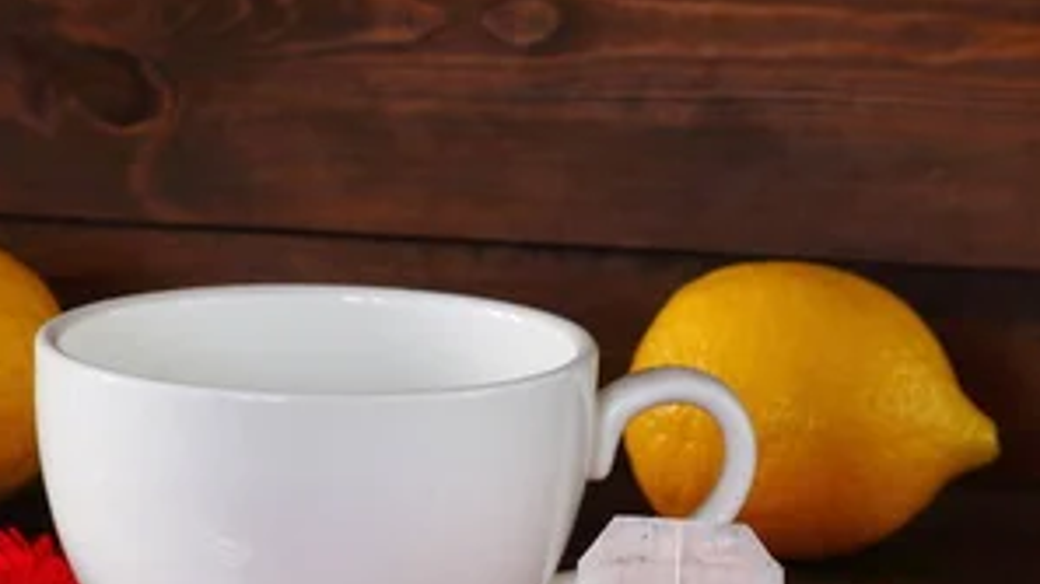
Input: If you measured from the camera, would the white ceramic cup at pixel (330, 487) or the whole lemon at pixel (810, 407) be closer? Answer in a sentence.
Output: Of the white ceramic cup at pixel (330, 487) and the whole lemon at pixel (810, 407), the shallower in depth is the white ceramic cup.
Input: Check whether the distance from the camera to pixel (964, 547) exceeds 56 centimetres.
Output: yes
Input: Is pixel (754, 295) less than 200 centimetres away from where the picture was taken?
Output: yes
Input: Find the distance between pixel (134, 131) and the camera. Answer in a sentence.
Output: Relative to the camera, pixel (134, 131) sits at a depth of 103.1 centimetres.
